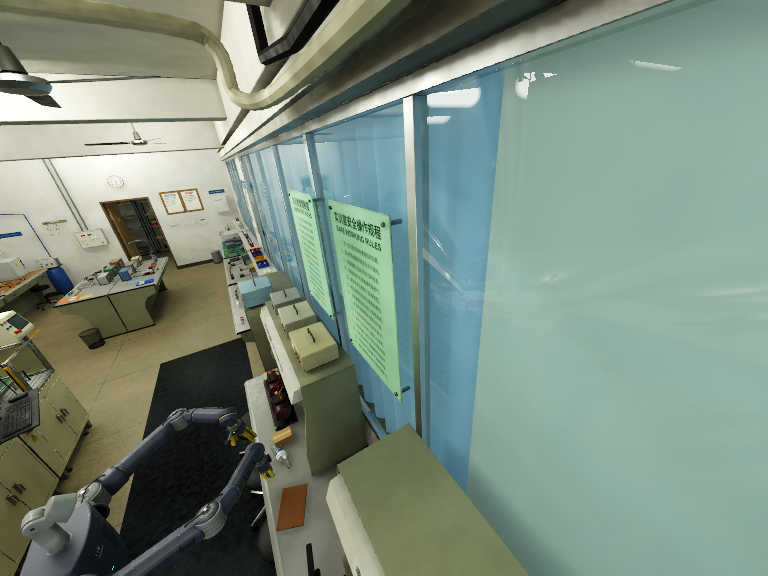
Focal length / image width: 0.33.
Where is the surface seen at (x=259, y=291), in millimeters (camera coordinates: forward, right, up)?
(2442, -1097, -31)

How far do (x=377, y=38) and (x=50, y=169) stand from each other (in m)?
9.749

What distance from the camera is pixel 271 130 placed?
1.537 m

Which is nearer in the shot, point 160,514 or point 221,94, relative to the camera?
point 160,514

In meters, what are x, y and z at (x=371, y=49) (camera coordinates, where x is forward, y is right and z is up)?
(0.578, -0.026, 0.497)

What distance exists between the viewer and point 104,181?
6.832 metres

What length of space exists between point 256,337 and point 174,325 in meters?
3.898

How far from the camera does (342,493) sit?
3.113 ft

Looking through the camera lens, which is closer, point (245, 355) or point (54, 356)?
point (245, 355)

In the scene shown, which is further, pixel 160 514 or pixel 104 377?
pixel 104 377

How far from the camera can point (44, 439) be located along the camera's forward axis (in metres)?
2.585

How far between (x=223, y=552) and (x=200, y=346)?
323.5cm

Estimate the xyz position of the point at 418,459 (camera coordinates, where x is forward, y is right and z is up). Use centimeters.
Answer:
(100.7, 12.5, -62.3)

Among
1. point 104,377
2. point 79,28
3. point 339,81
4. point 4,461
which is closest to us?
point 339,81

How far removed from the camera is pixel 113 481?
4.395 feet

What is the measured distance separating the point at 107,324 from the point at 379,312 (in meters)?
6.315

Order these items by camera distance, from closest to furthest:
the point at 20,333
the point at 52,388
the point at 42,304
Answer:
the point at 20,333, the point at 52,388, the point at 42,304

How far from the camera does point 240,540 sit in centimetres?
216.3

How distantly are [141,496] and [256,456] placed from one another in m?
2.092

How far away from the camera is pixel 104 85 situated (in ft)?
8.119

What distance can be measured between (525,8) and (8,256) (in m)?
10.829

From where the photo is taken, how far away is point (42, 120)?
2.371 metres

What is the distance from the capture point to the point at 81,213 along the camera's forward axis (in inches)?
268.55
